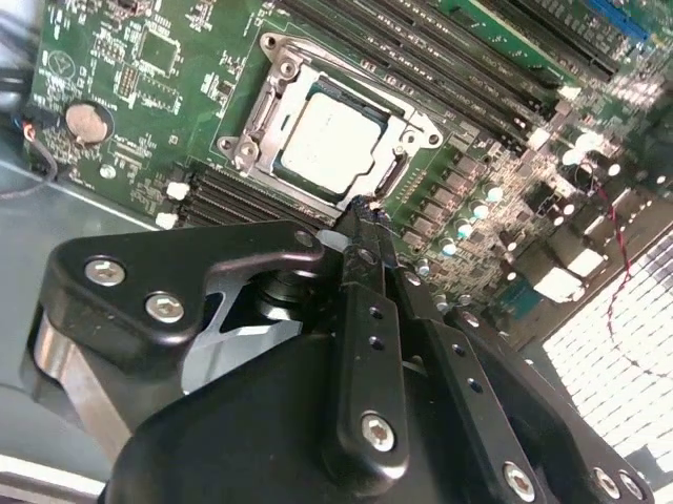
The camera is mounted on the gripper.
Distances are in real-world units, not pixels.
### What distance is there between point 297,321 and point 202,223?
151 millimetres.

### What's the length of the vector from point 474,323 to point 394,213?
135 millimetres.

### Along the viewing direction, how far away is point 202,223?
243 millimetres.

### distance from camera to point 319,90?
201 millimetres.

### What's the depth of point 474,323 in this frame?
114 millimetres.

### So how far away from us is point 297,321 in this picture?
112 millimetres.

